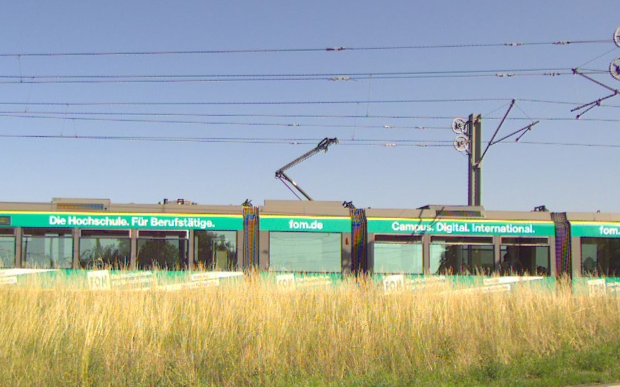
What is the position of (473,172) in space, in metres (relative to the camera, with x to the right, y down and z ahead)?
(6.06, -0.72, 27.02)

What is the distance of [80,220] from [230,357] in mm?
13044

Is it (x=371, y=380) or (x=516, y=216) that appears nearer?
(x=371, y=380)

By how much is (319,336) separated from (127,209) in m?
12.0

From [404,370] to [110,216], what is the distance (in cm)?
1288

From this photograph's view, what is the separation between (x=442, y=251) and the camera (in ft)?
72.1

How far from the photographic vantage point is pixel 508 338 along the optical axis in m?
11.5

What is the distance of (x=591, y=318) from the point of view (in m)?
13.3

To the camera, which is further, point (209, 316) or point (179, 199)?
point (179, 199)

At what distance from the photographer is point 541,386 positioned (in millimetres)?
8704

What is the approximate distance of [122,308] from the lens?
9.50 meters

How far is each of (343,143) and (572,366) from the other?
1316 centimetres

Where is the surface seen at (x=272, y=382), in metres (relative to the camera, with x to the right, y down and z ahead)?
(-0.47, 2.30, 8.22)

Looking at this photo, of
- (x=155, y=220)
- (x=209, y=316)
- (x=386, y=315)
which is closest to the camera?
(x=209, y=316)

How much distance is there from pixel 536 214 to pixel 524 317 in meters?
11.5

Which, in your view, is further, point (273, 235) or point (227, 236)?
point (227, 236)

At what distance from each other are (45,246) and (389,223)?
35.5 feet

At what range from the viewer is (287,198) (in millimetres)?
21394

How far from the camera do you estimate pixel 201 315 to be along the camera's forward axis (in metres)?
10.0

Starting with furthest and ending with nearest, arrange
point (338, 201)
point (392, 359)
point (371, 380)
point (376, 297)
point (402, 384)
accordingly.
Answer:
point (338, 201)
point (376, 297)
point (392, 359)
point (402, 384)
point (371, 380)

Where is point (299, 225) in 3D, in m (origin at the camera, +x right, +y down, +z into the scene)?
(-0.37, 0.98, 21.10)

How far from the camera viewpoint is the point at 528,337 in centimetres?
1179

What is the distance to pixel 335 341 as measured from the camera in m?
9.84
